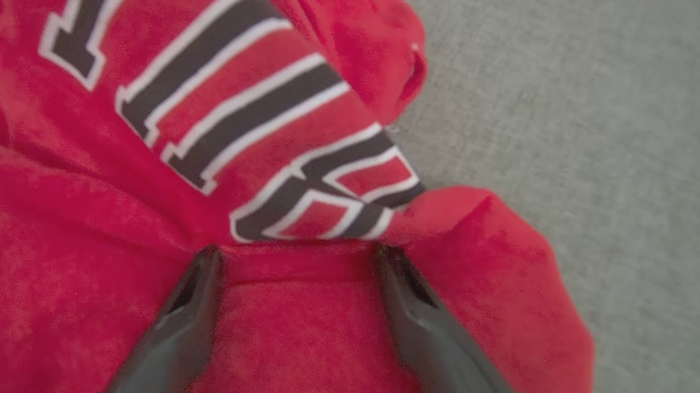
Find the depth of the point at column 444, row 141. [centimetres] Depth: 12.8 centimetres.
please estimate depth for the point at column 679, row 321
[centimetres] Estimated at 10.8 centimetres.
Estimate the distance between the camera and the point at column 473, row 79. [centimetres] The point at column 473, row 79 sits about 13.9 centimetres away.
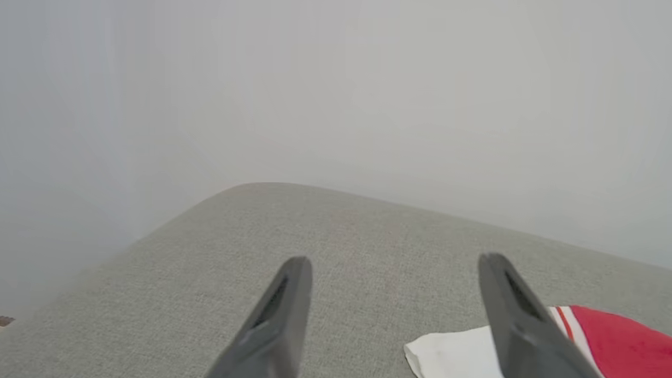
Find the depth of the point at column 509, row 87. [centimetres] Depth: 55.4 centimetres.
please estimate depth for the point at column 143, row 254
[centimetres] Estimated at 39.7 centimetres.
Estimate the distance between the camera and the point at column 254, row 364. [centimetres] The point at column 254, row 364 sits about 7.2 centimetres away.
